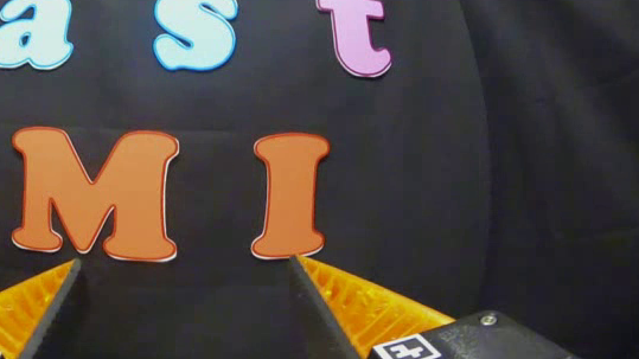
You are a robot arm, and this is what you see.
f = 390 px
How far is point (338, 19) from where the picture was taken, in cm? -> 102 cm.
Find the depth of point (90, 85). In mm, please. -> 783 mm.
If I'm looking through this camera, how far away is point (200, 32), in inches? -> 35 in.
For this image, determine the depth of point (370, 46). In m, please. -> 1.04 m.
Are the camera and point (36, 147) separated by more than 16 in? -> Yes.
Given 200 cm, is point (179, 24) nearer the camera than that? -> Yes.
